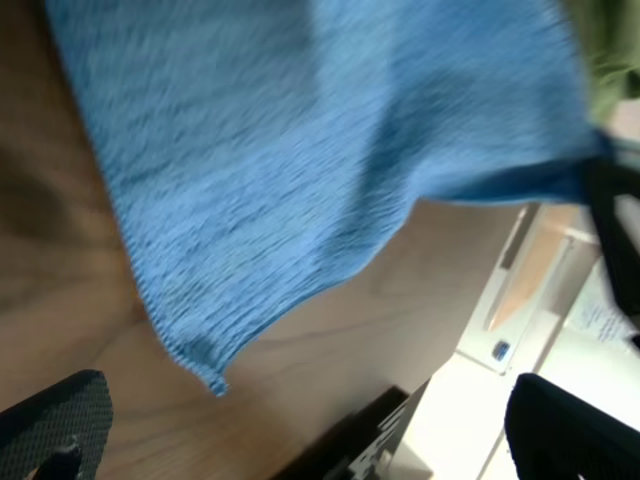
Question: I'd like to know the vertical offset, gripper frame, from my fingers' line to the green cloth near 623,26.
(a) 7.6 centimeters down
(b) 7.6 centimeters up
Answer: b

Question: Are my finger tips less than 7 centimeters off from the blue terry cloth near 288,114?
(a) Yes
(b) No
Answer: b

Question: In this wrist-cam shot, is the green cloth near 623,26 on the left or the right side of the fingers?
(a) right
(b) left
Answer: a

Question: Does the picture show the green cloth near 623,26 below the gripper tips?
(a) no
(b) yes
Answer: a

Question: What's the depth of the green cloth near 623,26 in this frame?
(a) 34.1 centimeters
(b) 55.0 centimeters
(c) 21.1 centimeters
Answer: a

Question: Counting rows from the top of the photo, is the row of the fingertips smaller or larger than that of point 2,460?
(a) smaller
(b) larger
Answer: a

